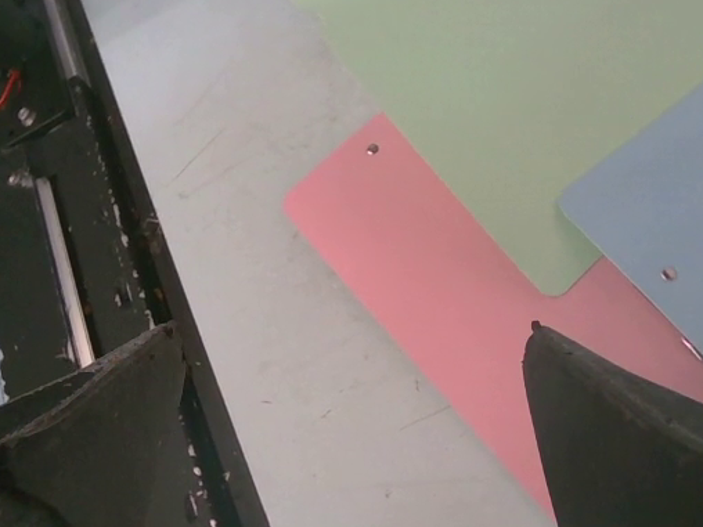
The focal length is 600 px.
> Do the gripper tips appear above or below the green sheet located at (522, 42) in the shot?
Below
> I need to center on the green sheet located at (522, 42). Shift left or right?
Right
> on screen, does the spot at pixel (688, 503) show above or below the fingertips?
Below
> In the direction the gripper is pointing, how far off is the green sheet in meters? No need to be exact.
0.25 metres
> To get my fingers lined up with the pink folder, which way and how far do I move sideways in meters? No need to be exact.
Right: 0.04 metres
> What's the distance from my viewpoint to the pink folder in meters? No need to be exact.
0.37 metres
